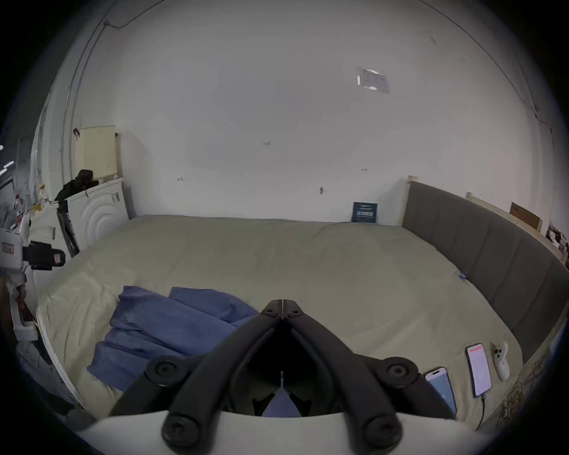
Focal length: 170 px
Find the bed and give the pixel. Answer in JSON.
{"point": [308, 261]}

